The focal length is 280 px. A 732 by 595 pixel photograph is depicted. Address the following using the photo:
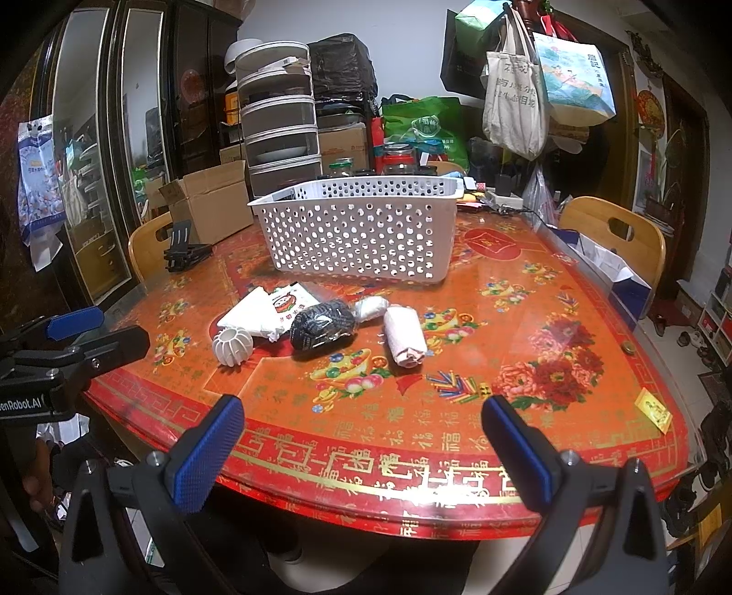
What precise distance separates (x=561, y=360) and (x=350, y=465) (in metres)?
0.225

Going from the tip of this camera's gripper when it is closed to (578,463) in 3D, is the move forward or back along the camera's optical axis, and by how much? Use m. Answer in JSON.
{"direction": "back", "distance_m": 0.072}

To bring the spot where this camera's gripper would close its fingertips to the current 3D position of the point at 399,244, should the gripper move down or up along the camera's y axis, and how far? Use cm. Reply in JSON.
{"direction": "up", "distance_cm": 12.2}

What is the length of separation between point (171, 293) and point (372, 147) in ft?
3.513

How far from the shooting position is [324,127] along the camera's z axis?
1012 mm

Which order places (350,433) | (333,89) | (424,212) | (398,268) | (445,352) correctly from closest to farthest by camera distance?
(350,433), (445,352), (424,212), (398,268), (333,89)

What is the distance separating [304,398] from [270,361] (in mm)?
65

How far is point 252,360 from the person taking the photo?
0.915 feet

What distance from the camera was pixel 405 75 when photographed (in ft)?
3.627

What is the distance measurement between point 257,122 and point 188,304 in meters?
0.604

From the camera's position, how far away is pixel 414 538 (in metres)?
0.137

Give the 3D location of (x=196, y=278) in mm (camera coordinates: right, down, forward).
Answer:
(-324, -70, 478)

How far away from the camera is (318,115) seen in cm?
98.2

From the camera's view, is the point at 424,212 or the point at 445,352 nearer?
the point at 445,352

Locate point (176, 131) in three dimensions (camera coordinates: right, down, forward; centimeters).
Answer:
(-79.4, -78.2, 81.3)

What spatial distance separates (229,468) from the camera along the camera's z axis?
0.176 metres

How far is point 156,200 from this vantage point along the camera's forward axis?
136.7 cm

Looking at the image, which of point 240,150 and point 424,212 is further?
point 240,150

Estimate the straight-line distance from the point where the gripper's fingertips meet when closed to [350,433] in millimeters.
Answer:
91

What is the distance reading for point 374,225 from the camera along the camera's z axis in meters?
0.326

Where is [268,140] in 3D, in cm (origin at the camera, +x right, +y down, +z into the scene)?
(-28.0, -51.8, 69.0)

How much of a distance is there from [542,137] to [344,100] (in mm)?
818

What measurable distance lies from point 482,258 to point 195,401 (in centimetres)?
45.3

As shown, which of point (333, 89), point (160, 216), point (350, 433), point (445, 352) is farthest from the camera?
point (333, 89)

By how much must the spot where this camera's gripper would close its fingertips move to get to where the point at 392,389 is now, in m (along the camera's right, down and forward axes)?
(0.024, 0.027, 0.105)

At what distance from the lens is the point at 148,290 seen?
0.468 metres

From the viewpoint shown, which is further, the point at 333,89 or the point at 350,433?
the point at 333,89
